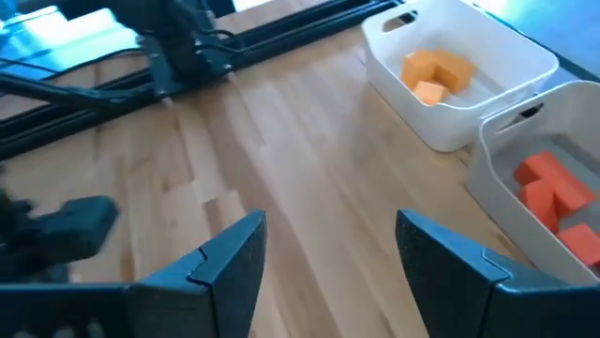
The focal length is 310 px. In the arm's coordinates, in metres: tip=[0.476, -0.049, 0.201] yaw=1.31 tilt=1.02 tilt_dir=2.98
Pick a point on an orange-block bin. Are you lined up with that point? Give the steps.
Orange-block bin: pixel (441, 116)
Going straight down, the gripper lands at: (353, 330)
Error right in the picture ≈ 0.111 m
Error up in the picture ≈ 0.188 m
Picture right, in the arm's axes = (cos(yaw), sin(yaw)) = (cos(1.31), sin(1.31)) = (0.258, 0.966)
Picture up, in the arm's axes = (-sin(yaw), cos(yaw)) = (-0.966, 0.258)
Move = error right * picture right + error up * picture up = 0.111 * (0.258, 0.966) + 0.188 * (-0.966, 0.258) = (-0.153, 0.156) m
Target = tip + move = (0.476, -0.049) + (-0.153, 0.156) = (0.323, 0.107) m
Length of the move = sqrt((-0.153)^2 + 0.156^2) = 0.219 m
Lined up (within 0.02 m)? 0.219 >= 0.02, so no
